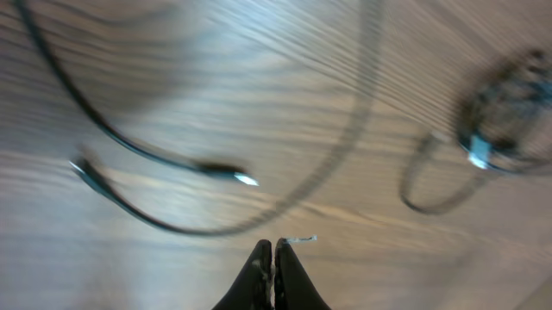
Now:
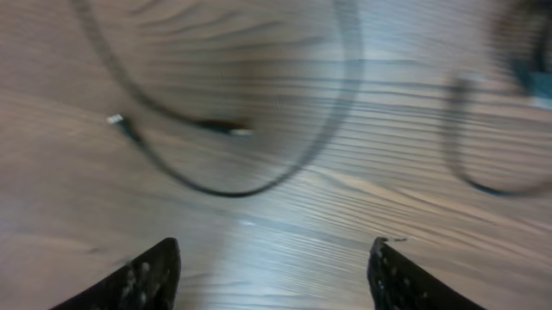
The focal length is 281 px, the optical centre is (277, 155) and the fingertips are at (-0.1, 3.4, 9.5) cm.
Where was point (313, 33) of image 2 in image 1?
[332, 82]
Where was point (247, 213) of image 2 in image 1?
[234, 247]
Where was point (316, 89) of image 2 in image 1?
[319, 136]
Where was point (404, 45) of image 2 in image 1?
[404, 102]
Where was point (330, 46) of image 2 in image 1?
[343, 97]
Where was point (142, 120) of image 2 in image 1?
[105, 162]
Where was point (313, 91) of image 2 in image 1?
[316, 138]
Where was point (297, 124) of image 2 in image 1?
[293, 167]
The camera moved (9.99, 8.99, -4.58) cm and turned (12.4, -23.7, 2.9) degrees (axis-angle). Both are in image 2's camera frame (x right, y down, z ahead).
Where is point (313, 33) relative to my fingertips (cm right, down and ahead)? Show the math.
Match in image 1: (332, 82)
Lens distortion: small
Corrected for the turn = (332, 82) rotated by (-12.4, 23.7, -2.9) degrees = (464, 131)
Parallax in x = 464 - 313 = 151 px
Pixels from centre = 464 - 277 = 187 px
Depth = (focal length * move right - pixels from centre * move ahead) / parallax = (281 * 9.99 - 187 * (-4.58)) / 151 = (2807.19 - (-856.46)) / 151 = 3663.65 / 151 = 24.3 cm
Right of the camera ≈ 3.1 cm
Down from the camera ≈ -10.7 cm
Offset = (right, down, depth) - fingertips = (3.1, -10.7, 24.3) - (-0.1, 3.4, 9.5) = (3.2, -14.1, 14.8) cm
Would the fingertips close on that exact spot? no
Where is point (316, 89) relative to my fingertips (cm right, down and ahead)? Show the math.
Match in image 1: (319, 136)
Lens distortion: small
Corrected for the turn = (319, 136) rotated by (-12.4, 23.7, -2.9) degrees = (456, 194)
Parallax in x = 456 - 316 = 140 px
Pixels from centre = 456 - 277 = 179 px
Depth = (focal length * move right - pixels from centre * move ahead) / parallax = (281 * 9.99 - 179 * (-4.58)) / 140 = (2807.19 - (-819.82)) / 140 = 3627.01 / 140 = 25.9 cm
Right of the camera = (x - centre x) * depth / focal length = (316 - 277) * 25.9 / 281 = 3.6 cm
Down from the camera = (y - centre y) * depth / focal length = (89 - 155) * 25.9 / 281 = -6.1 cm
Offset = (right, down, depth) - fingertips = (3.6, -6.1, 25.9) - (-0.1, 3.4, 9.5) = (3.7, -9.5, 16.4) cm
Would the fingertips close on that exact spot? no
